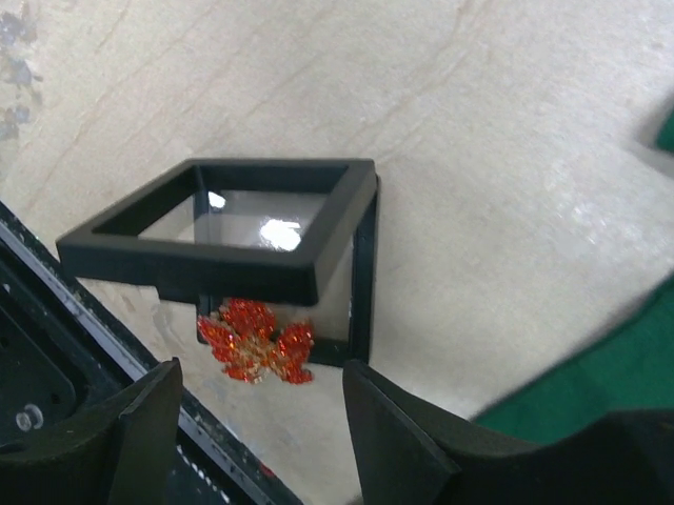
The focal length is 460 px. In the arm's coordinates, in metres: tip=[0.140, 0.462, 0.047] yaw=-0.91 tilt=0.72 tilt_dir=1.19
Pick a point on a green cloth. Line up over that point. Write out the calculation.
Green cloth: at (640, 370)
Going straight down, the gripper lands at: (295, 343)
Error right in the image ≈ 0.108 m
Error up in the image ≈ 0.004 m
Image right, in the arm's axes = (cos(yaw), sin(yaw)) = (cos(-0.91), sin(-0.91)) = (0.614, -0.790)
Image up, in the arm's axes = (-sin(yaw), cos(yaw)) = (0.790, 0.614)
Move = error right × image right + error up × image up = 0.108 × (0.614, -0.790) + 0.004 × (0.790, 0.614) = (0.069, -0.083) m
Target = tip + move = (0.140, 0.462) + (0.069, -0.083) = (0.209, 0.379) m
Length of the move = √(0.069² + (-0.083)²) = 0.108 m
Lined up before moving (within 0.02 m)? 0.108 ≥ 0.02, so no
